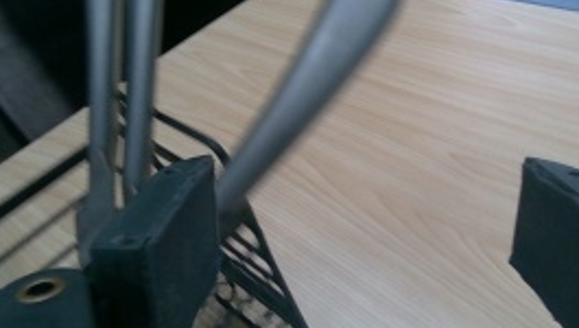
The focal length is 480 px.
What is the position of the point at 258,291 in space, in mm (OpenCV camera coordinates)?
(-15, 64, 241)

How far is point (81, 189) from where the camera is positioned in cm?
38.6

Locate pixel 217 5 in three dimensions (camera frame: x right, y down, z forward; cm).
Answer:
(-21.0, -46.9, 141.9)

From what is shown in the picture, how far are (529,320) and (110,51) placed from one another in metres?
0.22

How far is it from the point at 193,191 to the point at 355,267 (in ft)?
0.67

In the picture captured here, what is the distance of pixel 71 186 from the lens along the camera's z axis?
0.39m

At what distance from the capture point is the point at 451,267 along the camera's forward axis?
0.26m

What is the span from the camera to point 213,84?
45.3cm

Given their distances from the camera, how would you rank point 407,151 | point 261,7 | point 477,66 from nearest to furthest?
point 407,151, point 477,66, point 261,7

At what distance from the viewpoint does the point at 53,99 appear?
1.19 metres

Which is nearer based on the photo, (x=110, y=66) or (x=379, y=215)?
(x=110, y=66)

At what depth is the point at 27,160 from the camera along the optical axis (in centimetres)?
43.1

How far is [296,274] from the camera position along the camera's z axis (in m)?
0.28

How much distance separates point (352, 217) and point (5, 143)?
1.09 meters

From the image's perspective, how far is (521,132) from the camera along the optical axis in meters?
0.32

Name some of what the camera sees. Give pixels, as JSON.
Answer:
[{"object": "leaning handle", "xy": [322, 64]}]

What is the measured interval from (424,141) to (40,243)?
285mm

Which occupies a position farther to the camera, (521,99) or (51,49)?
(51,49)
